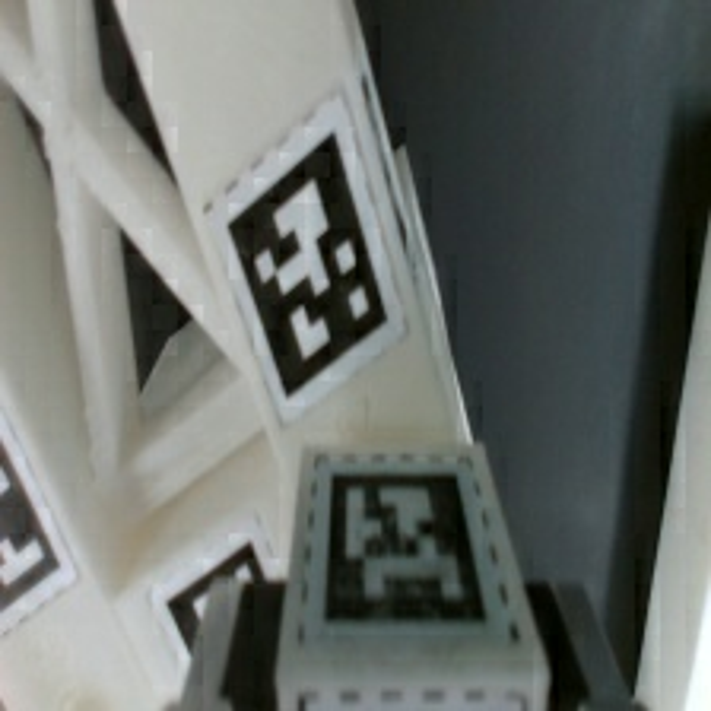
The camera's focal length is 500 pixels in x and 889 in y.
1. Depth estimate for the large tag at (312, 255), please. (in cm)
~9.5 centimetres.
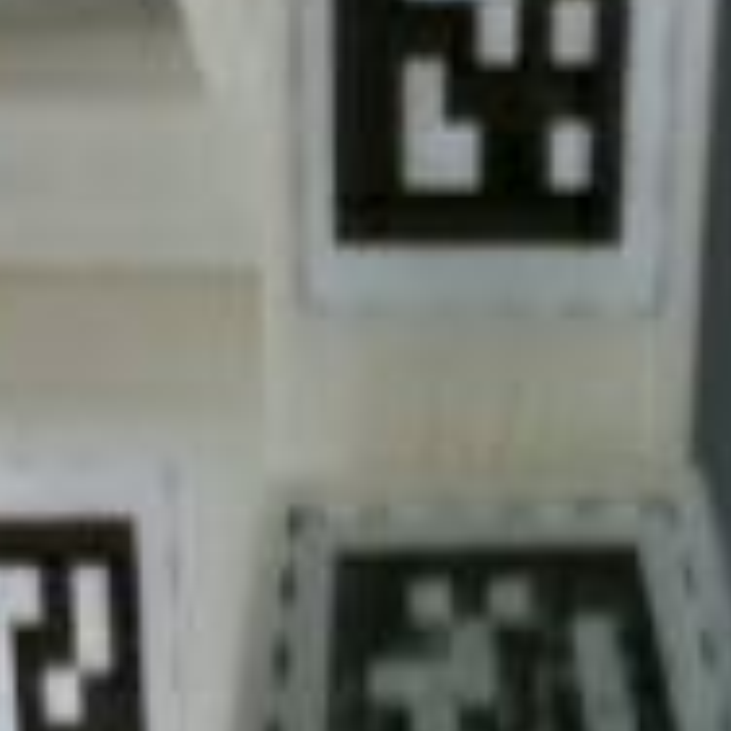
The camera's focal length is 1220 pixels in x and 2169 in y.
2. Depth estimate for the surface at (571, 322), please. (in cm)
~8.9 centimetres.
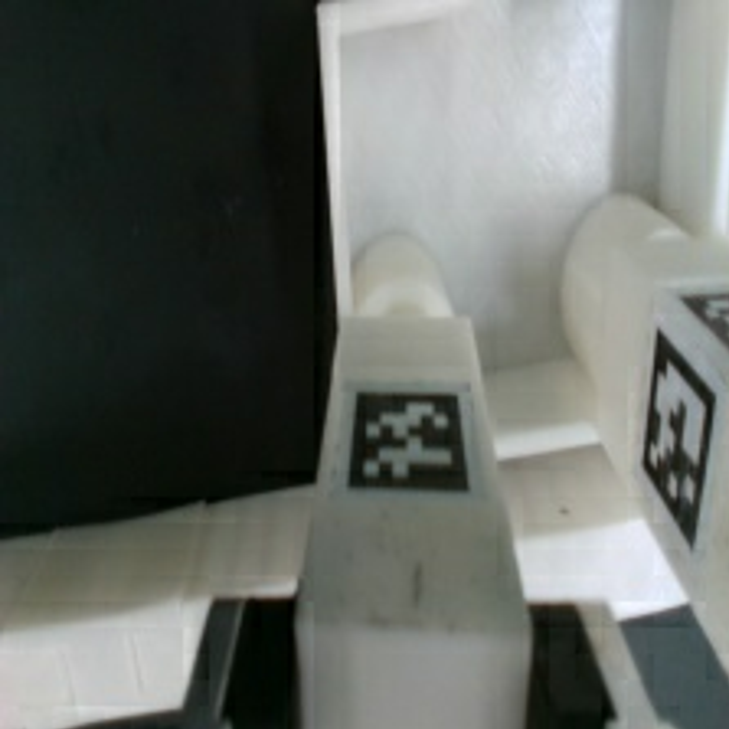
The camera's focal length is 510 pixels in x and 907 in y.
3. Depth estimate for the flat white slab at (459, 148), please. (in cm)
~15.0 centimetres.
